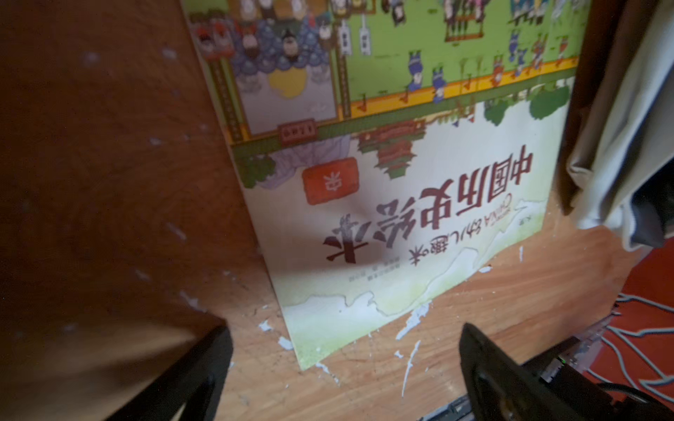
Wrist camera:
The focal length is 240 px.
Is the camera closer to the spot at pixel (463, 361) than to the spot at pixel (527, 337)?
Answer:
Yes
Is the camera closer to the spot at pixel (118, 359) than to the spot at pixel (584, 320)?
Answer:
Yes
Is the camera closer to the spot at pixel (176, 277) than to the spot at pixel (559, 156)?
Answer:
Yes
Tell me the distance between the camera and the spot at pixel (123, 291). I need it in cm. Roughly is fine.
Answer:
Around 7 cm
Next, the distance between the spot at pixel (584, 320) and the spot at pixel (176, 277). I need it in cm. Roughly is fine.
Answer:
Around 55 cm
